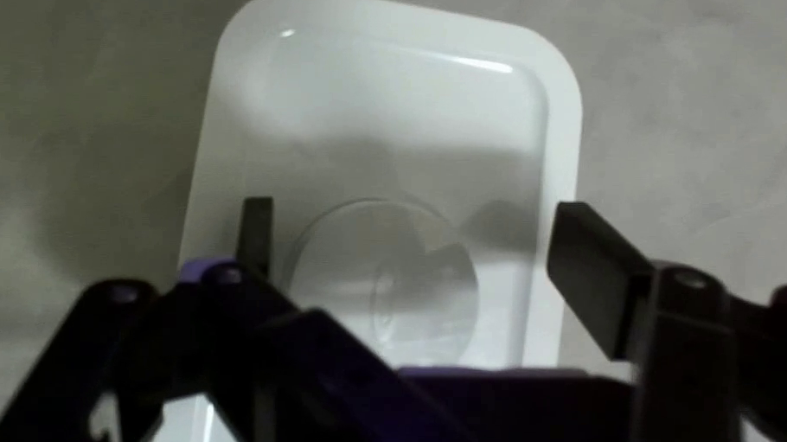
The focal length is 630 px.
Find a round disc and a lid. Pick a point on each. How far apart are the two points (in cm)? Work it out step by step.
Round disc: pixel (387, 275), depth ≈ 17.0 cm
Lid: pixel (387, 86), depth ≈ 17.3 cm
Difference across the image ≈ 5.1 cm
Depth difference = 17.3 - 17.0 = 0.3 cm
Total distance = sqrt(difference across the image^2 + depth difference^2) = sqrt(5.1^2 + 0.3^2) = 5.1 cm
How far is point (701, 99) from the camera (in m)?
0.364
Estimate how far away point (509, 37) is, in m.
0.178
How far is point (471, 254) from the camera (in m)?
0.176
